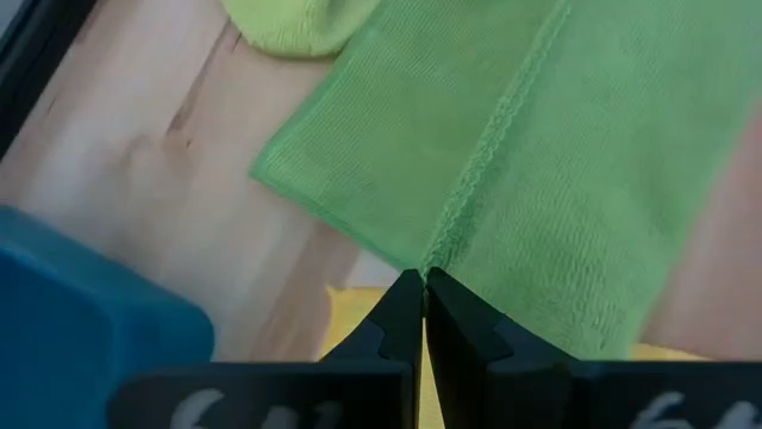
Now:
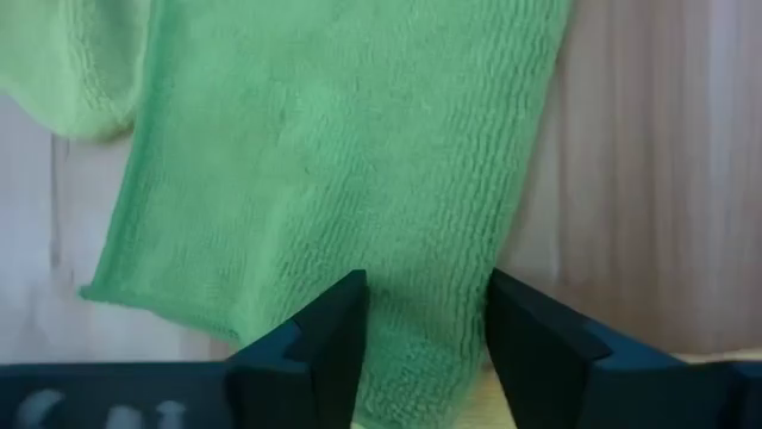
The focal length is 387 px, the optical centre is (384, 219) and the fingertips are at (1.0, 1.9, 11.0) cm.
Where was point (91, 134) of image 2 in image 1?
[281, 47]
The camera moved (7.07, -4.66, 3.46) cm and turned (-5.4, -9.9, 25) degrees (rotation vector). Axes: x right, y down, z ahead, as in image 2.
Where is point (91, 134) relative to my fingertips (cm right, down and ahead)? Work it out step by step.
In image 1: (281, 47)
Lens distortion: small
Corrected for the turn = (281, 47) rotated by (5.4, 9.9, -25) degrees = (276, 58)
Shift in x = 276 - 91 = 185 px
Pixels from centre = 276 - 384 = -108 px
Depth = (focal length * move right - pixels from centre * move ahead) / shift = (387 * 7.07 - (-108) * 3.46) / 185 = (2736.09 - (-373.68)) / 185 = 3109.77 / 185 = 16.8 cm
Right of the camera ≈ -12.9 cm
Down from the camera ≈ -3.7 cm
From the fingertips = (right, down, depth) - fingertips = (-12.9, -3.7, 16.8) - (1.0, 1.9, 11.0) = (-13.9, -5.6, 5.8) cm
Between the fingers? no
